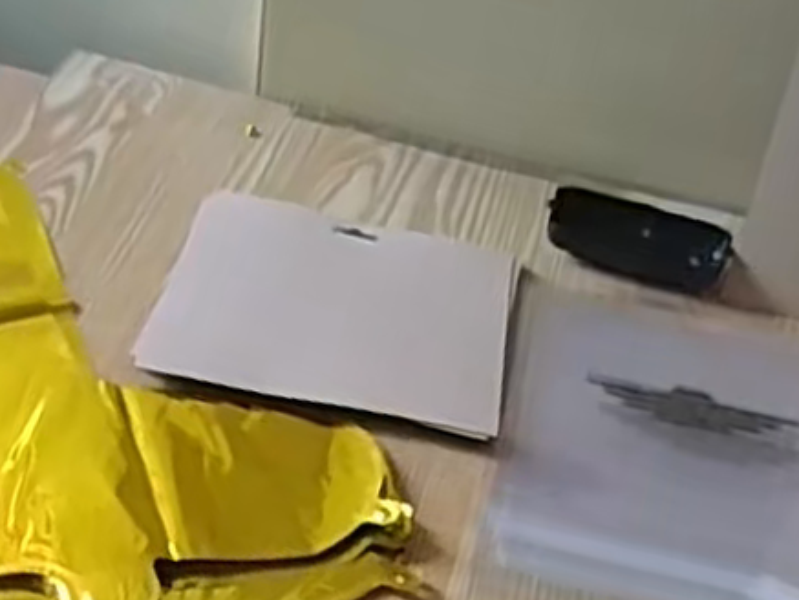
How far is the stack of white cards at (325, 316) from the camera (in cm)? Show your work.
Edges: (164, 282), (506, 353)
Physical size ≈ 19.5 cm
Size in the image = √((506 - 164)² + (353 - 282)²) = 349 px
Focal length ≈ 1240 px
Distance = focal length × physical size / size in the image = 1240 × 19.5 / 349 = 69.3 cm
